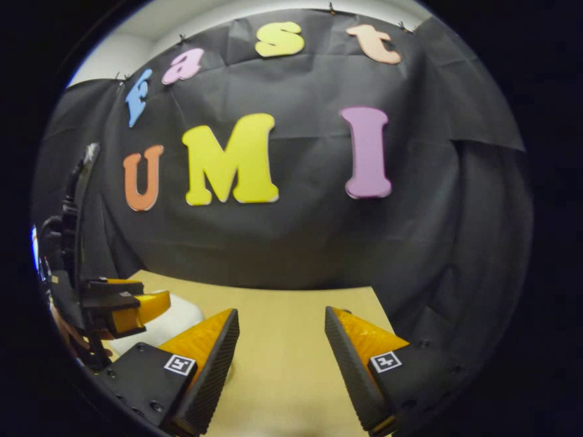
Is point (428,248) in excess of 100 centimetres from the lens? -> no
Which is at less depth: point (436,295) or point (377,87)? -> point (377,87)
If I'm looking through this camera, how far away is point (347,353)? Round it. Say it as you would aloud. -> eight centimetres
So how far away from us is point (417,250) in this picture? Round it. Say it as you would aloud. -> sixty-eight centimetres
